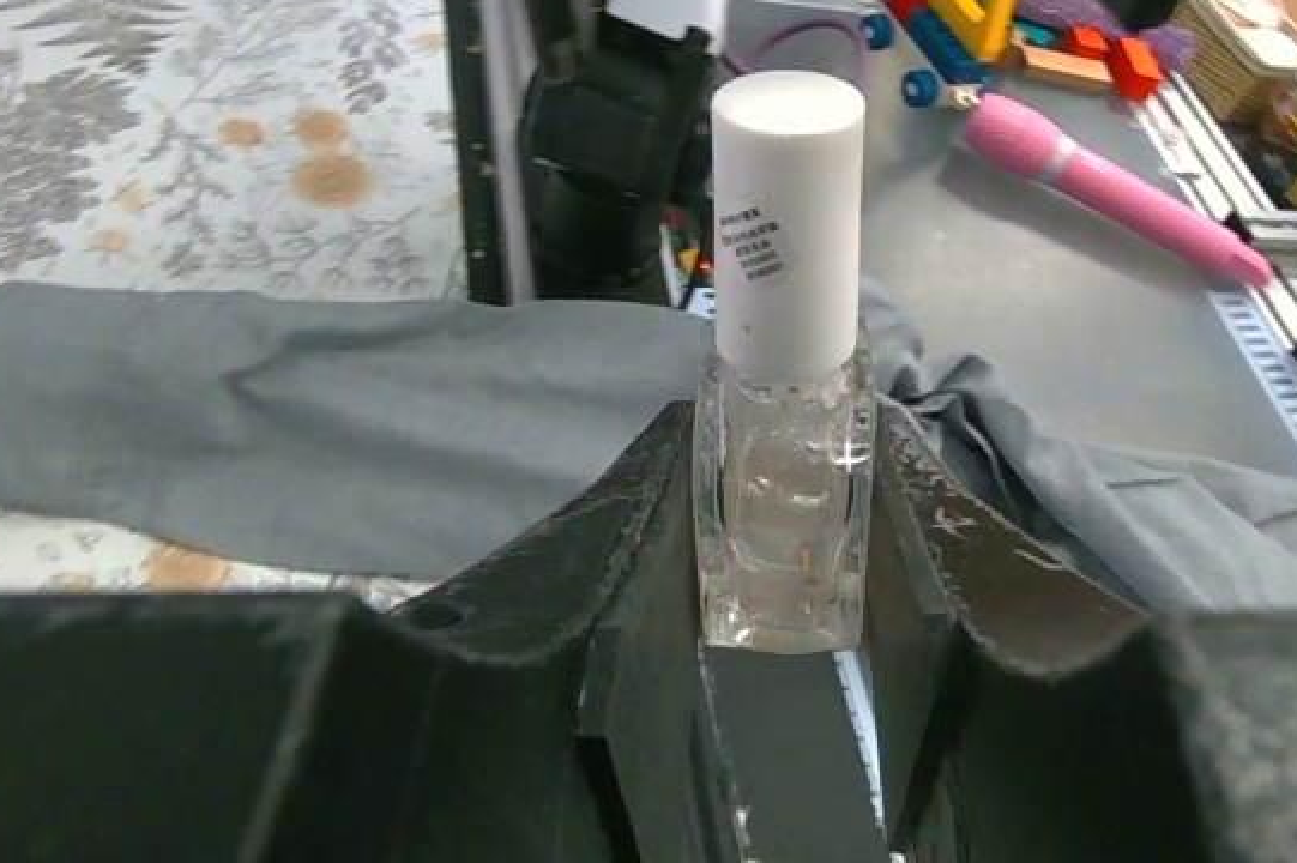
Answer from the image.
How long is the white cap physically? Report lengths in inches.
Approx. 1.3 inches
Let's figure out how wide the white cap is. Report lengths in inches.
Approx. 0.6 inches
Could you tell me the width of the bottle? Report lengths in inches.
Approx. 0.7 inches
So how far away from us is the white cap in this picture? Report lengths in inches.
Approx. 3.9 inches
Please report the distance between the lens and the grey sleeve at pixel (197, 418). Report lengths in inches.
Approx. 15.8 inches
